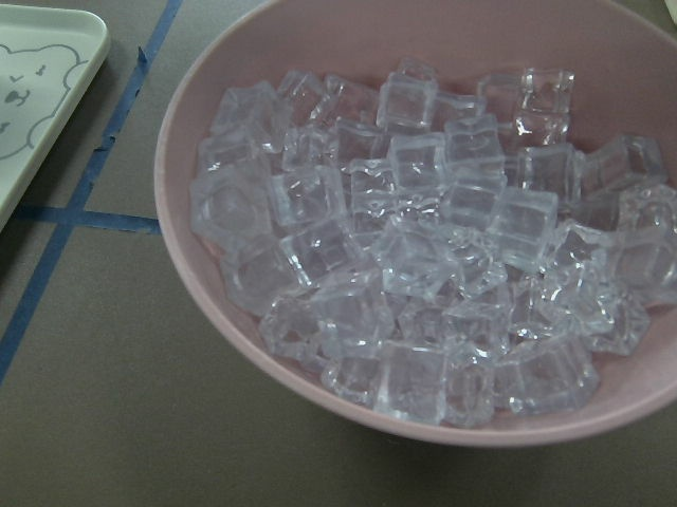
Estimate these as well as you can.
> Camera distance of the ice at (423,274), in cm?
18.2 cm
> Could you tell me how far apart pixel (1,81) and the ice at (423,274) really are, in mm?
317 mm
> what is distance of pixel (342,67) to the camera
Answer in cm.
22.8 cm
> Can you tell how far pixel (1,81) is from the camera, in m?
0.324 m
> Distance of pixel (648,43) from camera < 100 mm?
No
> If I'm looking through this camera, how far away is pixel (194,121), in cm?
18.2 cm
